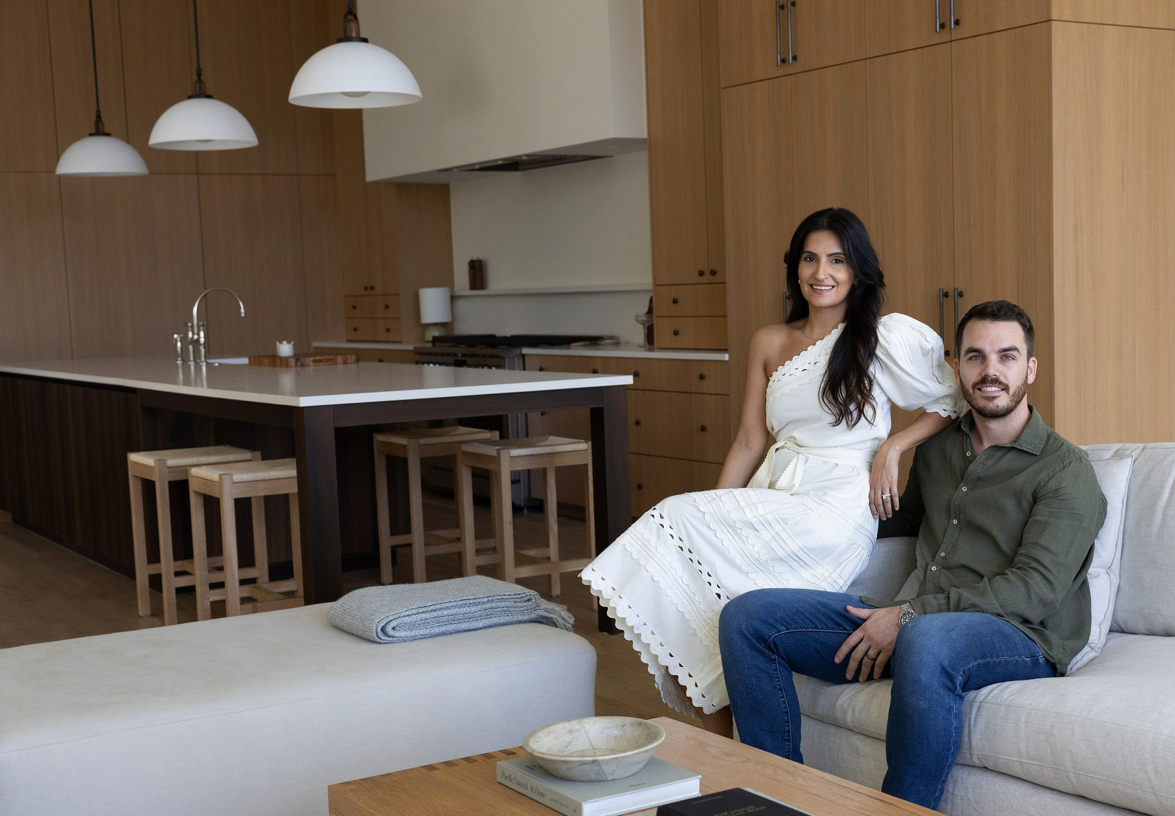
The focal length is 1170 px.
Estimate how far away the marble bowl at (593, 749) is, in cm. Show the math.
Endpoints: (522, 742), (661, 742)
Real span ≈ 18.2 cm
Span in the image = 661 - 522 = 139 px
Distance = focal length · real span / span in the image = 1170 · 18.2 / 139 = 153.2 cm
